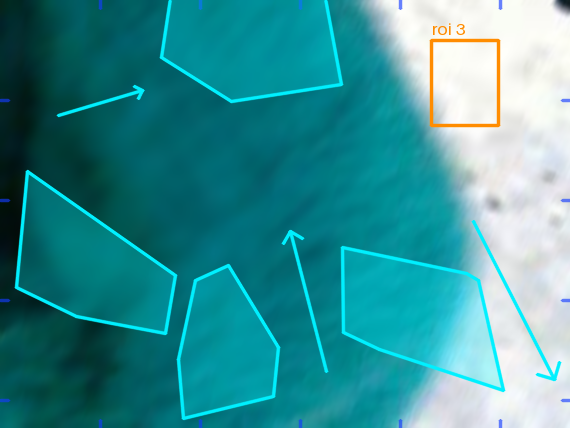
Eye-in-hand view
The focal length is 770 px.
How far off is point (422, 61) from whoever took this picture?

523mm

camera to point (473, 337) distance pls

523mm

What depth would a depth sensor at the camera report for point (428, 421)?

526mm

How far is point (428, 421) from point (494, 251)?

123mm

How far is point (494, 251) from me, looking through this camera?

520mm

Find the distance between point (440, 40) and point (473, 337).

202mm

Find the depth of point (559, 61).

513mm

